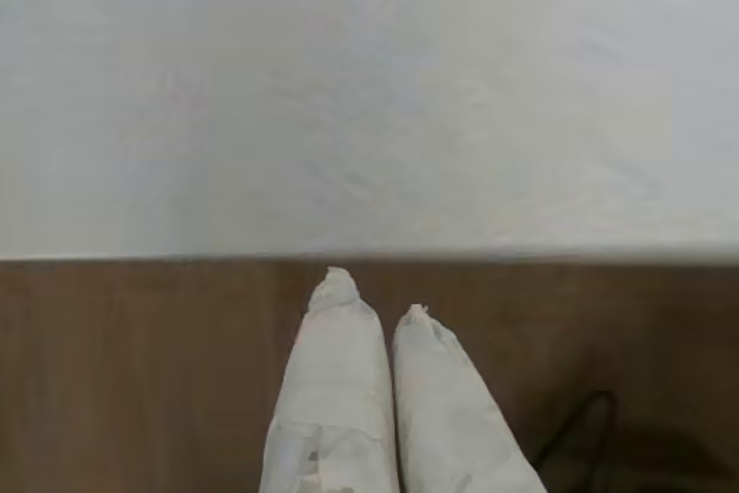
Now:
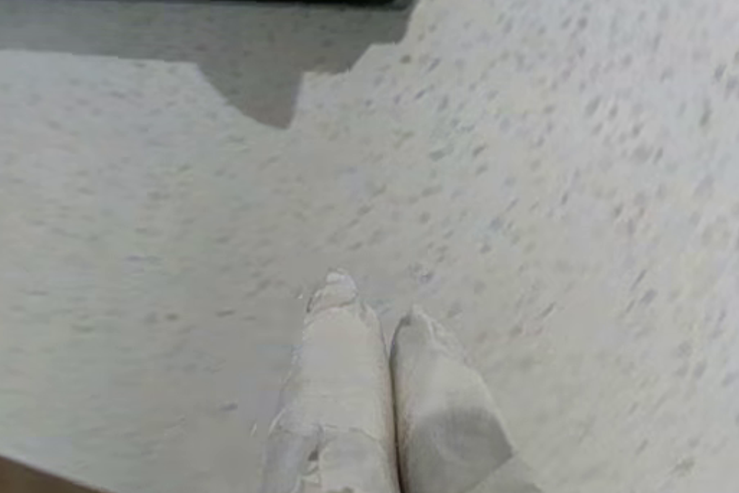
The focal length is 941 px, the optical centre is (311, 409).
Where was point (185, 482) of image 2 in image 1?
[230, 224]
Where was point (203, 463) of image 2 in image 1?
[241, 202]
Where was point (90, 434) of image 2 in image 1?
[151, 213]
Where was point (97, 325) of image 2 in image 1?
[138, 118]
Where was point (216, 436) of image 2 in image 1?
[246, 174]
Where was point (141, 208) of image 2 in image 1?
[152, 5]
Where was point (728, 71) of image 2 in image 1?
out of view
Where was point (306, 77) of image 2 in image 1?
out of view
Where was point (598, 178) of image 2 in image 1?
out of view
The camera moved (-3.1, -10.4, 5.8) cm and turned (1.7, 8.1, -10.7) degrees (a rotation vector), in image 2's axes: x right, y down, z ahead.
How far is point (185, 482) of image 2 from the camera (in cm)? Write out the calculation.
Match in image 1: (230, 224)
Lens distortion: small
Corrected for the turn = (230, 224) rotated by (-1.7, -8.1, 10.7) degrees = (129, 225)
Parallax in y = 225 − 482 = -257 px
Pixels from centre = 225 − 409 = -184 px
Depth = (focal length × move down − pixels from centre × move ahead) ÷ parallax = (941 × (-10.4) − (-184) × 5.8) ÷ (-257) = (-9786.4 − (-1067.2)) ÷ (-257) = -8719.2 ÷ (-257) = 33.9 cm
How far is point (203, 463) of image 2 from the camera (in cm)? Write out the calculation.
Match in image 1: (241, 202)
Lens distortion: small
Corrected for the turn = (241, 202) rotated by (-1.7, -8.1, 10.7) degrees = (145, 206)
Parallax in y = 206 − 463 = -257 px
Pixels from centre = 206 − 409 = -203 px
Depth = (focal length × move down − pixels from centre × move ahead) ÷ parallax = (941 × (-10.4) − (-203) × 5.8) ÷ (-257) = (-9786.4 − (-1177.4)) ÷ (-257) = -8609 ÷ (-257) = 33.5 cm
